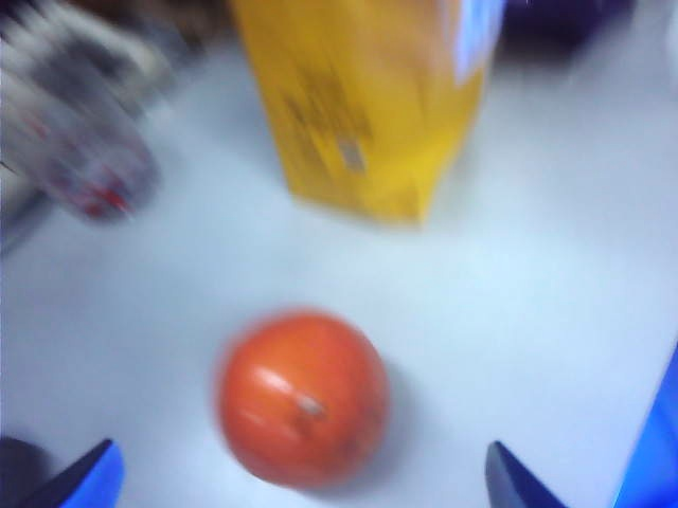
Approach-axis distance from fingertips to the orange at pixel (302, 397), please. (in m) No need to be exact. I'd say 0.07 m.
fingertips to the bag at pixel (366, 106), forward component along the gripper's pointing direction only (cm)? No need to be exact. That'd be 17 cm.
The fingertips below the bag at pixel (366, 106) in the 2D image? Yes.
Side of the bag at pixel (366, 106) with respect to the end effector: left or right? For the bag at pixel (366, 106), it's right.
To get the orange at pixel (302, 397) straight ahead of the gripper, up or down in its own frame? It's down.
